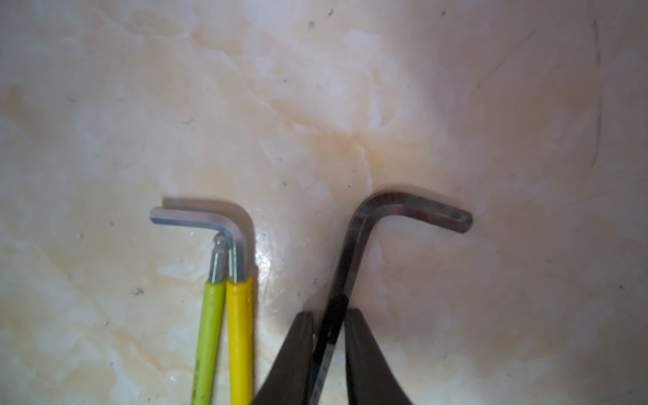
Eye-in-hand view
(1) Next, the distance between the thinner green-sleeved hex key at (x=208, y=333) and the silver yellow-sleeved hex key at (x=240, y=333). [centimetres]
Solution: About 1.4 centimetres.
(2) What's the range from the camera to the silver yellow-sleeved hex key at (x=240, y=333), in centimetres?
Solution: About 9.1 centimetres.
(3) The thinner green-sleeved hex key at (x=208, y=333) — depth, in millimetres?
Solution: About 94 millimetres.
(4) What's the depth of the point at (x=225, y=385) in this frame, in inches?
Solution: About 4.0 inches.
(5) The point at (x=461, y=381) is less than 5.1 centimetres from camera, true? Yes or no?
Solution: No.
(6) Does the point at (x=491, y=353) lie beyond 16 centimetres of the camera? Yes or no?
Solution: No.
